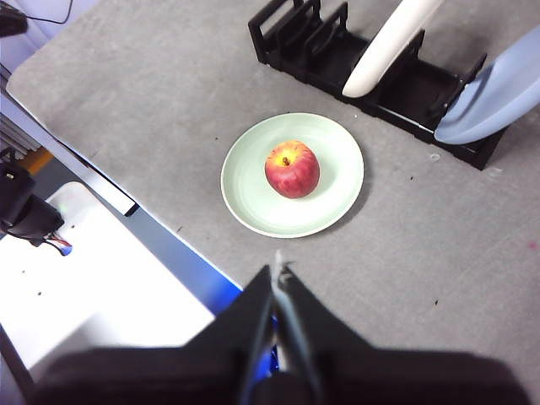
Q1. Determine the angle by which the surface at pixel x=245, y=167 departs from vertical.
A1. around 74 deg

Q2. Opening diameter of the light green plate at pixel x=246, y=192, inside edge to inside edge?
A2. around 188 mm

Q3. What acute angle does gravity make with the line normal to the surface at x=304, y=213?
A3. around 12 deg

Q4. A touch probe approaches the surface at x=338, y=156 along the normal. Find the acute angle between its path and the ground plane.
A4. around 64 deg

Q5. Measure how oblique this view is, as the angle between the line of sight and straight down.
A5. around 28 deg

